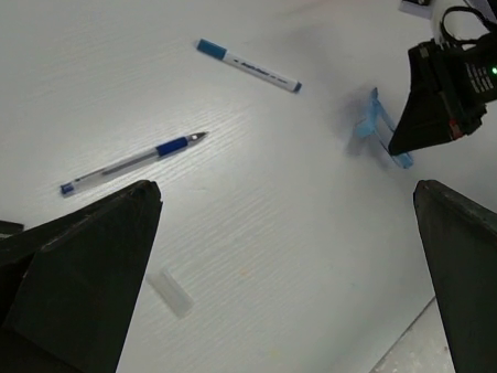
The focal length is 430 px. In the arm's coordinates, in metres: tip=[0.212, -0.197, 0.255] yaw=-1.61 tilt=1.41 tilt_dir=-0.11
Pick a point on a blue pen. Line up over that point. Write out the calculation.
Blue pen: pixel (97, 178)
Where the gripper would land: (174, 298)
Gap right in the image ≈ -0.077 m
Gap up in the image ≈ 0.092 m
Image right, in the arm's axes = (cos(yaw), sin(yaw)) = (cos(-1.61), sin(-1.61)) = (-0.039, -0.999)
Image up, in the arm's axes = (-sin(yaw), cos(yaw)) = (0.999, -0.039)
Move = gap right * image right + gap up * image up = -0.077 * (-0.039, -0.999) + 0.092 * (0.999, -0.039) = (0.095, 0.073) m
New position = tip + move = (0.212, -0.197) + (0.095, 0.073) = (0.307, -0.124) m
Distance to move = sqrt(0.095^2 + 0.073^2) = 0.120 m
Already lined up (within 0.02 m)? 0.120 >= 0.02, so no
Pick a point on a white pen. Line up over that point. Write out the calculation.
White pen: pixel (205, 46)
Where the gripper would land: (174, 298)
Gap right in the image ≈ -0.002 m
Gap up in the image ≈ 0.255 m
Image right, in the arm's axes = (cos(yaw), sin(yaw)) = (cos(-1.61), sin(-1.61)) = (-0.039, -0.999)
Image up, in the arm's axes = (-sin(yaw), cos(yaw)) = (0.999, -0.039)
Move = gap right * image right + gap up * image up = -0.002 * (-0.039, -0.999) + 0.255 * (0.999, -0.039) = (0.255, -0.008) m
New position = tip + move = (0.212, -0.197) + (0.255, -0.008) = (0.467, -0.205) m
Distance to move = sqrt(0.255^2 + (-0.008)^2) = 0.255 m
Already lined up (within 0.02 m)? 0.255 >= 0.02, so no
